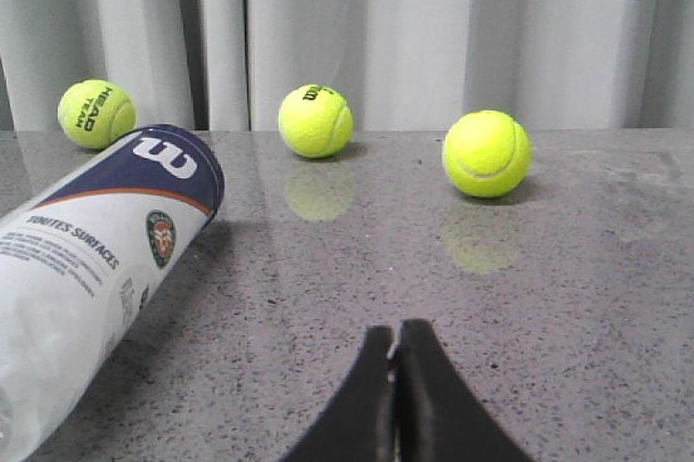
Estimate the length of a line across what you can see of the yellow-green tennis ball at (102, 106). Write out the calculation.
True size ≈ 6.5 cm
Endpoints: (65, 132), (125, 91)
Size in pixels = √((125 − 65)² + (132 − 91)²) = 73 px
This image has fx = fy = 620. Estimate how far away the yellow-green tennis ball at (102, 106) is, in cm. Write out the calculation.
Depth = focal length × true size / size in pixels = 620 × 6.5 / 73 = 55.2 cm
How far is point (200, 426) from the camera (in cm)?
24.6
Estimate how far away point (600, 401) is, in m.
0.26
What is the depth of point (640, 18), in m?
0.64
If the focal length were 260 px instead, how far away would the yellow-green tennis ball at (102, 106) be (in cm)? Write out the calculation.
Depth = focal length × true size / size in pixels = 260 × 6.5 / 73 = 23.2 cm
